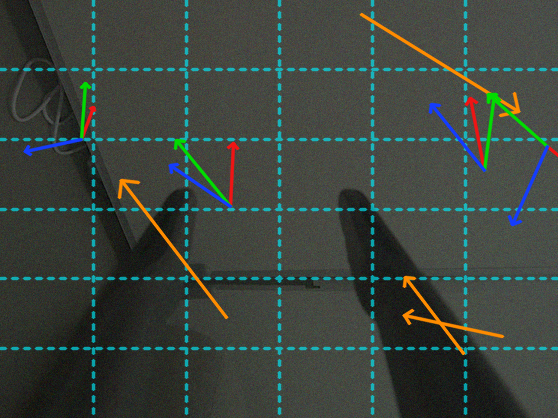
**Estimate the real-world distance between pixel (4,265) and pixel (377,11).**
29.0 in.

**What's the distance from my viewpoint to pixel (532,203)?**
30.5 in.

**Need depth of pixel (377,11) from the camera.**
22.8 in.

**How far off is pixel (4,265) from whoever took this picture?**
25.5 in.

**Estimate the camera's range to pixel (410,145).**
28.3 in.

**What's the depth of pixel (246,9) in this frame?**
23.3 in.

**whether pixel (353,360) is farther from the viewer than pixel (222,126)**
Yes.

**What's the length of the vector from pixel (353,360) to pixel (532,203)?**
25.5 in.

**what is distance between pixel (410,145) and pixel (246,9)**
15.0 in.

